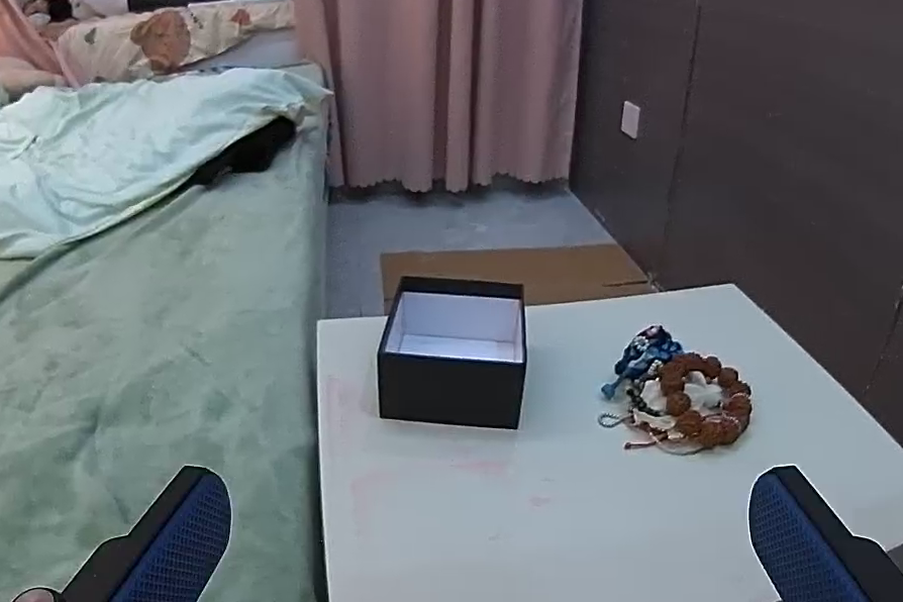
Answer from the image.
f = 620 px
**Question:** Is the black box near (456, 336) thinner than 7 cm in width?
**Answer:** no

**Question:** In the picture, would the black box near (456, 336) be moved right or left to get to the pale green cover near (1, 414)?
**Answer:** left

